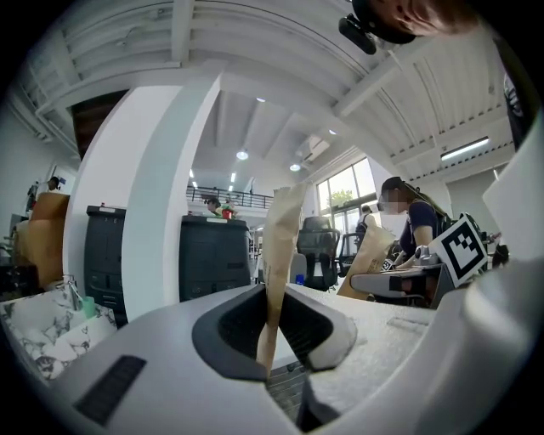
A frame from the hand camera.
At what distance from the camera does pixel [321, 192] appear, in m?
Around 6.67 m
Tell me the distance from the viewpoint to pixel [158, 216]. I need it in m.
Around 0.44 m
camera to pixel [200, 180] longer than camera to pixel [375, 169]? Reply YES or NO.
YES
Range to pixel [360, 253], in m?
Around 0.17 m
